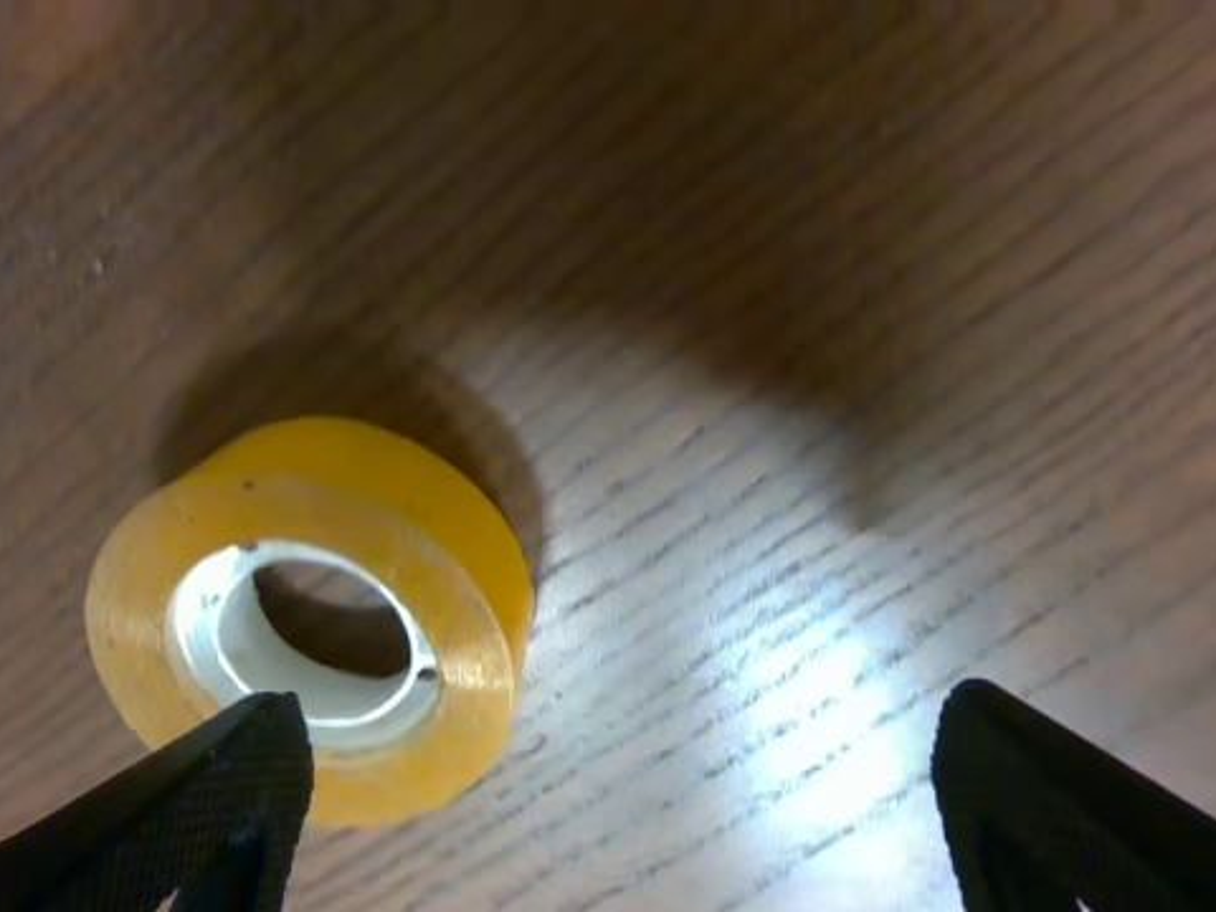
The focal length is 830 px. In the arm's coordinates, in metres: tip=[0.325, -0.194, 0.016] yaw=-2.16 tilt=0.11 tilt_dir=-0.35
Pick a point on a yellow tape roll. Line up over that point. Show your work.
Yellow tape roll: pixel (310, 621)
Where the gripper would land: (620, 626)
Error right in the image: about -0.047 m
Error up in the image: about 0.000 m
Image right, in the arm's axes = (cos(yaw), sin(yaw)) = (cos(-2.16), sin(-2.16)) = (-0.556, -0.831)
Image up, in the arm's axes = (-sin(yaw), cos(yaw)) = (0.831, -0.556)
Move = error right * image right + error up * image up = -0.047 * (-0.556, -0.831) + 0.000 * (0.831, -0.556) = (0.026, 0.039) m
Target = tip + move = (0.325, -0.194) + (0.026, 0.039) = (0.351, -0.155) m
Distance to move = sqrt(0.026^2 + 0.039^2) = 0.047 m
Lined up already (within 0.02 m)? 0.047 >= 0.02, so no
